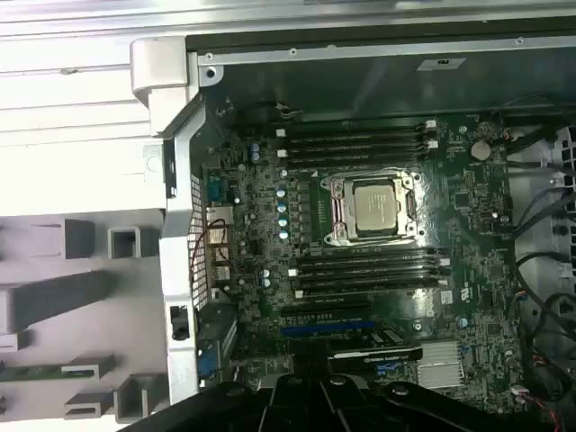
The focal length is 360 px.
In this frame rotated by 180 degrees, is the square silver processor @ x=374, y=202 to the right or left of the taller grey block @ x=27, y=303?
left

Which has less clearance from the photo's top edge, the square silver processor or the taller grey block @ x=27, y=303?
the square silver processor

Suppose a caption reads 'the square silver processor appears on the right side of the taller grey block @ x=27, y=303'. Is the caption in error?
no

Moving your eyes downward from the top of the picture, which do you hit first: the taller grey block @ x=27, y=303 or the square silver processor?
the square silver processor

